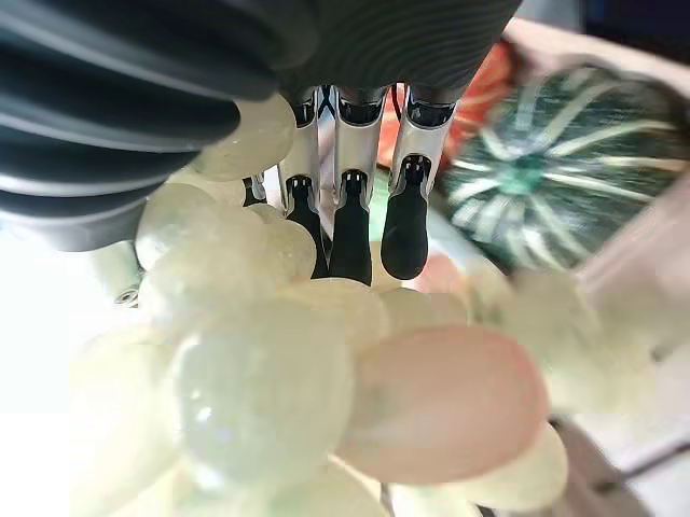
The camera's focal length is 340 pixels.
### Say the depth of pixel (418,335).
Pixel (418,335) lies at roughly 6.2cm from the camera.

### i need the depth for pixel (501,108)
The depth of pixel (501,108) is 40.3cm.

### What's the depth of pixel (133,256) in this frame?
Pixel (133,256) sits 7.0cm from the camera.

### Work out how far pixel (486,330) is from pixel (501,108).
Pixel (501,108) lies at a distance from pixel (486,330) of about 42.6cm.

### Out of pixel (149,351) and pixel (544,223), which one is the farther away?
For pixel (149,351) versus pixel (544,223), the deeper object is pixel (544,223).

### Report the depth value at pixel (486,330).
The camera is separated from pixel (486,330) by 7.3cm.

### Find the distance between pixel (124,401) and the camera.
The distance from the camera to pixel (124,401) is 5.6cm.

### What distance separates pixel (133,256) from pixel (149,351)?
The distance from pixel (133,256) to pixel (149,351) is 2.2cm.

